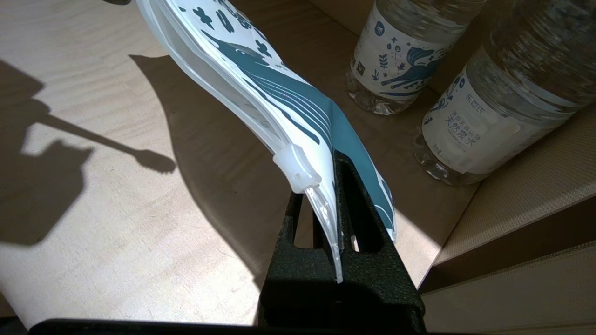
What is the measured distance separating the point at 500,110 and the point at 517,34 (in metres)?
0.044

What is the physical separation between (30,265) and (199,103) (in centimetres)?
14.9

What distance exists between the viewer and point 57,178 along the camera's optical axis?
0.189m

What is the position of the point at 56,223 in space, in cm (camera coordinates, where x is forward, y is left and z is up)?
(17.5, 14.3, -3.4)

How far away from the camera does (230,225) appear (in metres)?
0.197

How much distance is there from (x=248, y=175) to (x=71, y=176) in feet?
0.374

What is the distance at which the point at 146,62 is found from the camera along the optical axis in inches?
10.01

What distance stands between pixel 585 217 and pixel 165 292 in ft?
0.677

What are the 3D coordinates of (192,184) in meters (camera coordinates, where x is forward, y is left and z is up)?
(0.206, 0.073, -0.012)

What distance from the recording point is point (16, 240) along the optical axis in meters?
0.168

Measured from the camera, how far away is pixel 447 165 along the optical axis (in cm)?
23.2

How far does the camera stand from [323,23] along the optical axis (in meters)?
0.339

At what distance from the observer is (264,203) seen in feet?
0.690

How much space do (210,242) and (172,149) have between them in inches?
2.98

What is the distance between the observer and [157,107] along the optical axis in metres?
0.232

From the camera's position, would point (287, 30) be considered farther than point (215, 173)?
Yes

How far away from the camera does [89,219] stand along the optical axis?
0.591 ft

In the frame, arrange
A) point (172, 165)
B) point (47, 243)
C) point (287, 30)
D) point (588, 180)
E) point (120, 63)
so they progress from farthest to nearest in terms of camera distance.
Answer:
point (287, 30), point (120, 63), point (172, 165), point (47, 243), point (588, 180)

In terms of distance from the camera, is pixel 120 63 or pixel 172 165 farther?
pixel 120 63

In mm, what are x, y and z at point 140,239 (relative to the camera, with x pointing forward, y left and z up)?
(181, 96, -44)

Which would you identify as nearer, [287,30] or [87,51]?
[87,51]

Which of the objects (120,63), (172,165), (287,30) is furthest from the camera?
(287,30)

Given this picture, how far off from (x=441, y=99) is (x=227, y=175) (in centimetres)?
17.1
